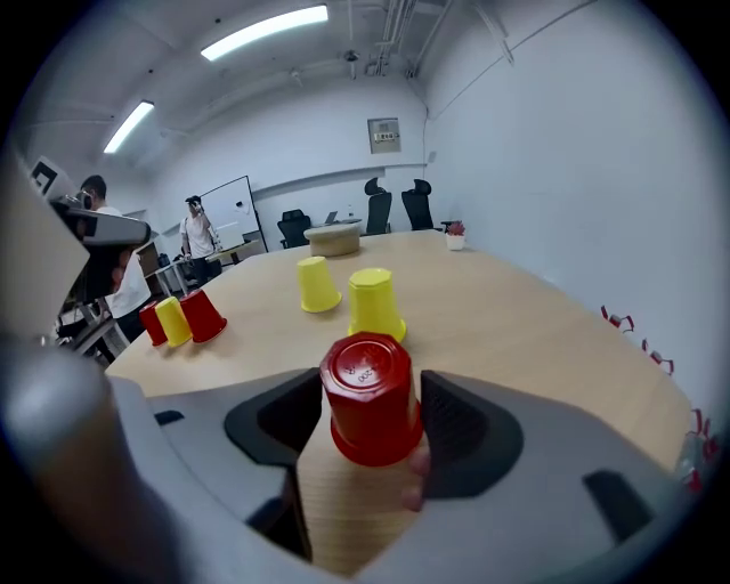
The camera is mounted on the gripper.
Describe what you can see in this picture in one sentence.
A gripper holds an upturned red plastic cup over a pale wooden table with more red and yellow cups on it, in a white room with office chairs, a whiteboard and people in the background.

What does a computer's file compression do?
It encodes data so that it takes up less storage space.

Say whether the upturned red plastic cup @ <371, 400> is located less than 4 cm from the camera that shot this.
No

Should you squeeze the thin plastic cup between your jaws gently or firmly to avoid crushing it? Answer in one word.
Gently

